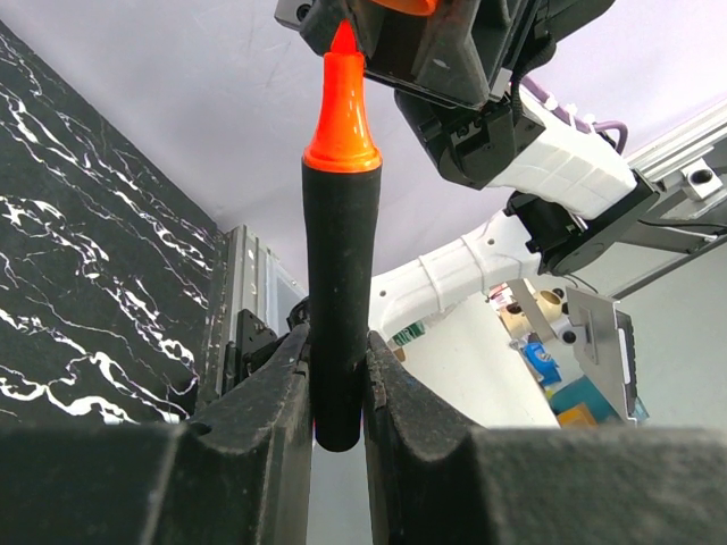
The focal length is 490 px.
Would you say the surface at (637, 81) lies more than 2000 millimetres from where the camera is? nope
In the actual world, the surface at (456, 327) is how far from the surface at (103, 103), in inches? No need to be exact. 102 inches
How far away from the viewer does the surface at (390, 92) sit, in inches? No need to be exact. 26 inches
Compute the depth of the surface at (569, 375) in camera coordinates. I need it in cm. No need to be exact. 263 centimetres
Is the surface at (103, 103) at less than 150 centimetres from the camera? yep
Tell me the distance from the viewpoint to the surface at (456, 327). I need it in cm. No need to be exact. 296 centimetres
